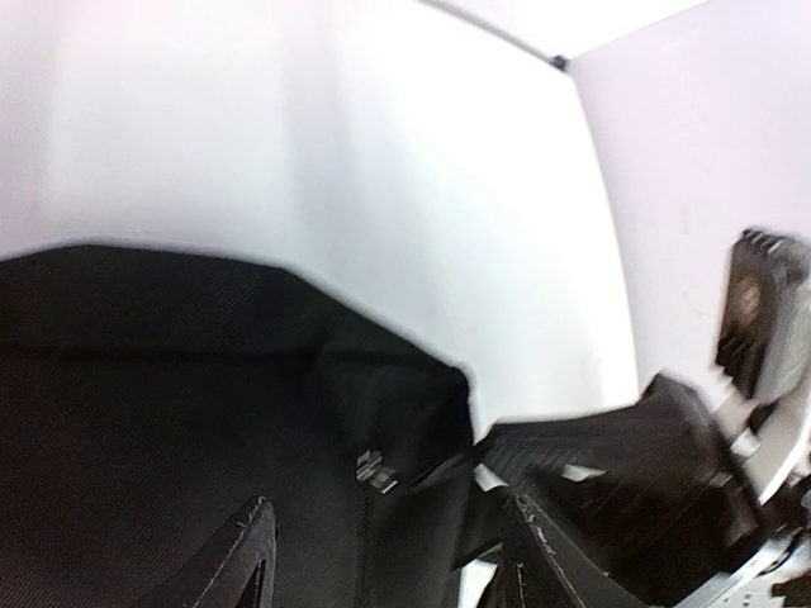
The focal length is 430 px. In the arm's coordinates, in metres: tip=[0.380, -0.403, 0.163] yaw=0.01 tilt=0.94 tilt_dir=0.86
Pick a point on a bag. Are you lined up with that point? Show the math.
Bag: pixel (221, 440)
Going straight down, the gripper lands at: (270, 469)
Gap right in the image ≈ -0.018 m
Gap up in the image ≈ 0.011 m
Image right, in the arm's axes = (cos(yaw), sin(yaw)) = (cos(0.01), sin(0.01)) = (1.000, 0.010)
Image up, in the arm's axes = (-sin(yaw), cos(yaw)) = (-0.010, 1.000)
Move = gap right × image right + gap up × image up = -0.018 × (1.000, 0.010) + 0.011 × (-0.010, 1.000) = (-0.018, 0.011) m
Target = tip + move = (0.380, -0.403) + (-0.018, 0.011) = (0.362, -0.392) m
Distance to move = √((-0.018)² + 0.011²) = 0.021 m
Lined up (within 0.02 m)? 0.021 ≥ 0.02, so no
